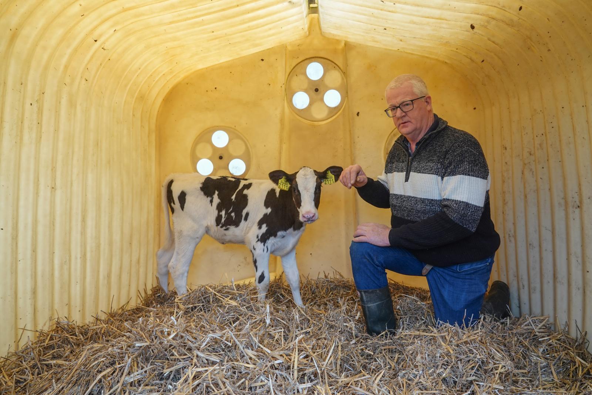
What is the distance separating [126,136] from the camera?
4.56m

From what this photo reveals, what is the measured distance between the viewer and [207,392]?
2.29 m

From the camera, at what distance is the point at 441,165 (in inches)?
123

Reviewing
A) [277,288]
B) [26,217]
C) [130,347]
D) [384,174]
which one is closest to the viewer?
[130,347]

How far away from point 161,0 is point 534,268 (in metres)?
3.99

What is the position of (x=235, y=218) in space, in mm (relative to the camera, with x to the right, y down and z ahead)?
(-707, 252, 4965)

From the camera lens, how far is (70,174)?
3666 mm

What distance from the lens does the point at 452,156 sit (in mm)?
3057

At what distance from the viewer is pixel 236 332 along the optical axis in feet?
9.19

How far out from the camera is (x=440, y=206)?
10.4ft

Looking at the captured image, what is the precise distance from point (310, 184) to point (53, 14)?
2.68 metres

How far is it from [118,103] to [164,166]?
1.24 m

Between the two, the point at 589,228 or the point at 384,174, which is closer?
the point at 589,228

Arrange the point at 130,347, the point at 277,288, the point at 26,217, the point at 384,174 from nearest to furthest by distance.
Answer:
the point at 130,347 → the point at 26,217 → the point at 384,174 → the point at 277,288

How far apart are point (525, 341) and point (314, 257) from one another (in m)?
2.88

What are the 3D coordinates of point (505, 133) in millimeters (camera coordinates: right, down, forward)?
(2101, -639, 4238)

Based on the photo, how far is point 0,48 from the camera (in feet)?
9.42

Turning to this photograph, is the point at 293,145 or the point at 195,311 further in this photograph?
the point at 293,145

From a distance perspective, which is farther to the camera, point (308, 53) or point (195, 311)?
point (308, 53)

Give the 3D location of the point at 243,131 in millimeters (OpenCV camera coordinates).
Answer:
(-691, -864, 5570)

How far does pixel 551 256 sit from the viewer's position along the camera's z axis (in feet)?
11.5

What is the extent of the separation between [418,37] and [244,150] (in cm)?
251

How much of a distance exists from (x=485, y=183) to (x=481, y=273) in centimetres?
71
